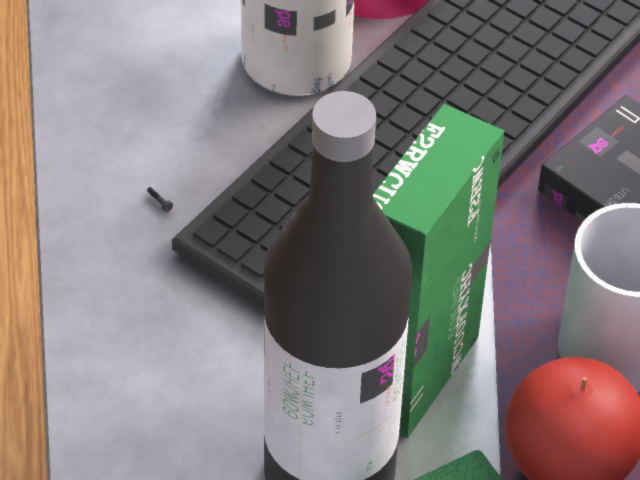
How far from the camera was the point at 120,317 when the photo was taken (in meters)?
1.332

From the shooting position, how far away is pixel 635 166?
138.1 cm

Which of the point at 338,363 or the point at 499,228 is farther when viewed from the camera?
the point at 499,228

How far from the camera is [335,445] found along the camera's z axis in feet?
3.868

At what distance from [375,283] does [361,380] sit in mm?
68

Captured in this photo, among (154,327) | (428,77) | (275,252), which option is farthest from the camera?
(428,77)

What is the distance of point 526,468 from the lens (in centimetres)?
122.4

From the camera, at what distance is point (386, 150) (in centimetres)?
139.7

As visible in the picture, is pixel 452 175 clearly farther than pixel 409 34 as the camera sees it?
No

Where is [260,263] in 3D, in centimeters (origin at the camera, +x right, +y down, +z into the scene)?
(-3.6, 1.4, 133.7)

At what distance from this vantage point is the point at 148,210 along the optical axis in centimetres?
138.6

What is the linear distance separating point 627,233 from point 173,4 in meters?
0.389

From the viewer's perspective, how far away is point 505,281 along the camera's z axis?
4.439ft

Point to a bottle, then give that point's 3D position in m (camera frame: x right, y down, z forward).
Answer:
(336, 314), at (0.008, 0.037, 1.094)

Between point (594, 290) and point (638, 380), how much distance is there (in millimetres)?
82

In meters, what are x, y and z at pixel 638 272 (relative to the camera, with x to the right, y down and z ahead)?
(0.191, 0.019, 1.312)

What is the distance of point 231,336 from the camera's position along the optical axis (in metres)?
1.324

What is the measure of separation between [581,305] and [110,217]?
1.025ft
